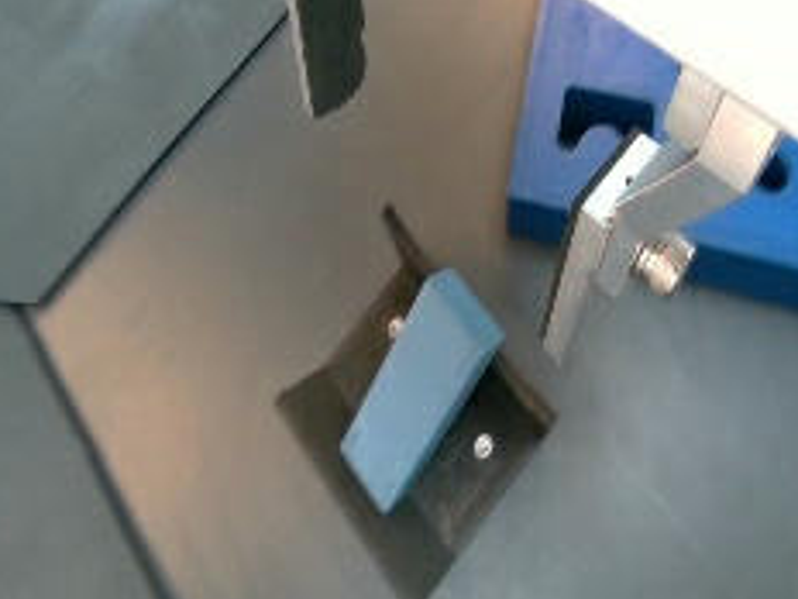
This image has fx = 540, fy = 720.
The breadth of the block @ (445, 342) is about 1.8 inches.
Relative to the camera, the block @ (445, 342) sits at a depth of 10.3 inches.
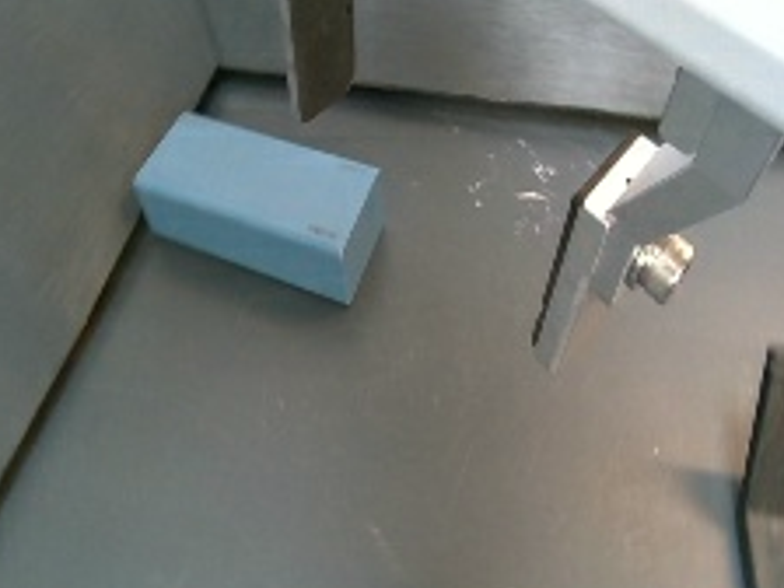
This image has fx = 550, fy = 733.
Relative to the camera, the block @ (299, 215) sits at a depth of 8.7 inches.
